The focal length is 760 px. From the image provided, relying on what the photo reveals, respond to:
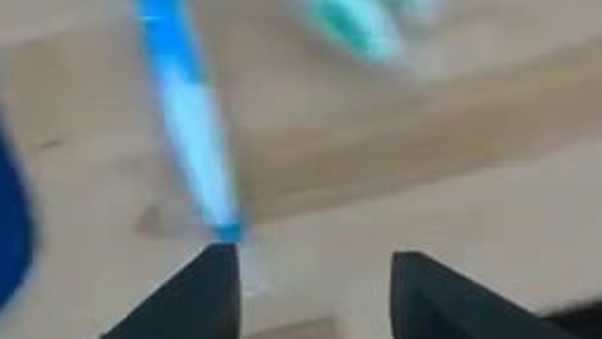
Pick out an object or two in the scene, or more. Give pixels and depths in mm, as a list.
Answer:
- blue toothbrush [158,22]: 218 mm

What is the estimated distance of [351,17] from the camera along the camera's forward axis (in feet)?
0.767

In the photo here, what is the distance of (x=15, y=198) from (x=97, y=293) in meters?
0.048

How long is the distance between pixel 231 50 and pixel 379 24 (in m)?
0.047

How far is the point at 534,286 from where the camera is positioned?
1.028ft

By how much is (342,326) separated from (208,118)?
11.2cm

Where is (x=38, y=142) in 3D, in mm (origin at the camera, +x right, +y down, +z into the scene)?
(-85, -9, 239)

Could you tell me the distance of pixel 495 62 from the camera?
262 mm

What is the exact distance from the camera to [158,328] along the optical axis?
3.09 inches

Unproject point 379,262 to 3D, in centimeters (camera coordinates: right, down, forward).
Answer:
(2.9, 3.5, 29.2)

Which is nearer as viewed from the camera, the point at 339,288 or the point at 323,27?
the point at 323,27

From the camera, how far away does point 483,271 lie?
0.304m

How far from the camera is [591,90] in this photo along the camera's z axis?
0.276 metres

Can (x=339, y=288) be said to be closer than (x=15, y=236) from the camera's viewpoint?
No

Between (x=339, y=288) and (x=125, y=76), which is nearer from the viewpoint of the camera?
(x=125, y=76)

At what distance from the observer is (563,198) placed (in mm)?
296

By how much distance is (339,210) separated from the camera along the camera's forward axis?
27.7cm

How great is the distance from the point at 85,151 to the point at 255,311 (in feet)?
0.301
